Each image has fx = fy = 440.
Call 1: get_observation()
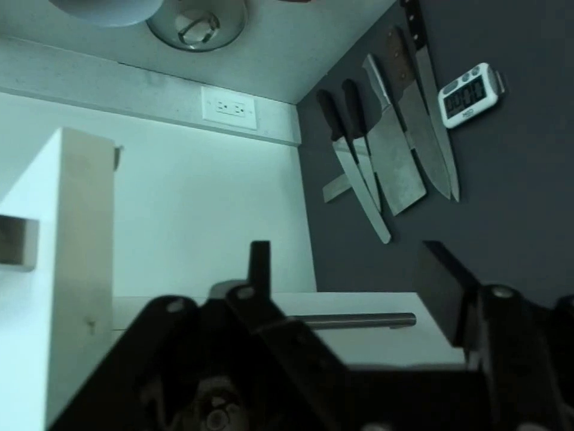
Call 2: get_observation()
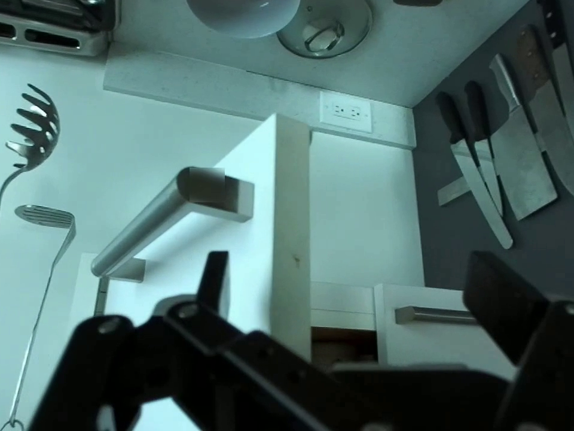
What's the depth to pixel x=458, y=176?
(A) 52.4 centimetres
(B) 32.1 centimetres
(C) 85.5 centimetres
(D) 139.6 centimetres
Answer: C
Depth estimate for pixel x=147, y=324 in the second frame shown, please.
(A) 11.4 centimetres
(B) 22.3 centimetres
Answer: A
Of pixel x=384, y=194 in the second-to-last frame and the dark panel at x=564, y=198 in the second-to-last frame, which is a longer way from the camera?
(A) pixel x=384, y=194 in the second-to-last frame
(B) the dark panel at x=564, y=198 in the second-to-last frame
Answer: A
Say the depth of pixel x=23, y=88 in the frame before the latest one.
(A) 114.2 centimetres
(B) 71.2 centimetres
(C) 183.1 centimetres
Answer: B
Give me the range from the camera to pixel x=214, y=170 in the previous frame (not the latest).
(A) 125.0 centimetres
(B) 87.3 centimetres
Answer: B
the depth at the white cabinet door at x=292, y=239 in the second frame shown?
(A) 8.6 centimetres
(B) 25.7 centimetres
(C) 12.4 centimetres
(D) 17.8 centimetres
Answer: D
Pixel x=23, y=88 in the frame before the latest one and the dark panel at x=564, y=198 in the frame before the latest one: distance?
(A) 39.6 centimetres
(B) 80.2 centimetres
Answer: B
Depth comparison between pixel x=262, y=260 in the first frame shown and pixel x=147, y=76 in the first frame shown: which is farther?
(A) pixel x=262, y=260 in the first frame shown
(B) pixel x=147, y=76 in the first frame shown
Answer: B
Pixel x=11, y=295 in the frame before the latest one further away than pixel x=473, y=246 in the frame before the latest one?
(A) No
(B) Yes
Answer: A
